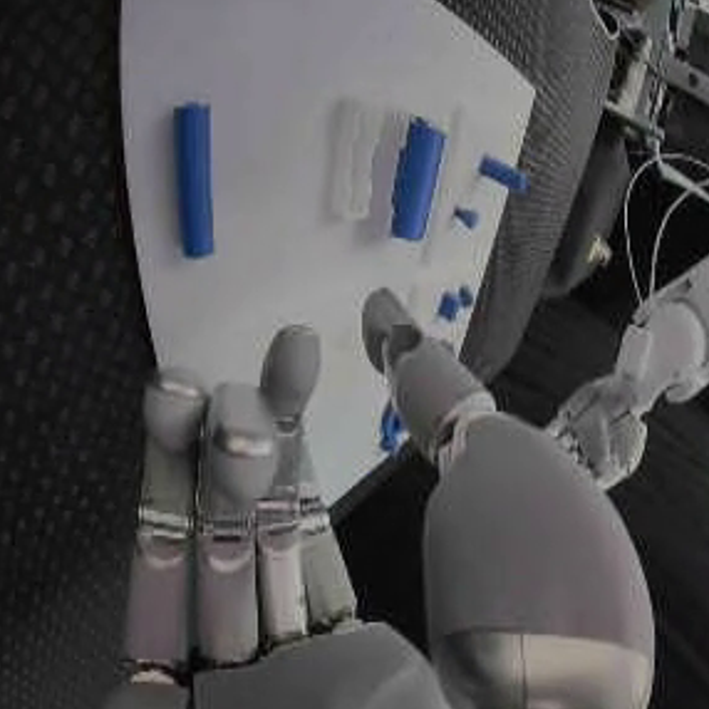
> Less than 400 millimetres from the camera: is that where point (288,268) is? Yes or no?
yes
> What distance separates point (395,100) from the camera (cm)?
It's 18.9 centimetres away.
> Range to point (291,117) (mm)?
151 millimetres or so.
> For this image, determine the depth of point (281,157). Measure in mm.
158 millimetres.
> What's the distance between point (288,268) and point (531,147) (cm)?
Roughly 34.7 centimetres in a straight line.
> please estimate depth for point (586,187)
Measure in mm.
1135 millimetres.
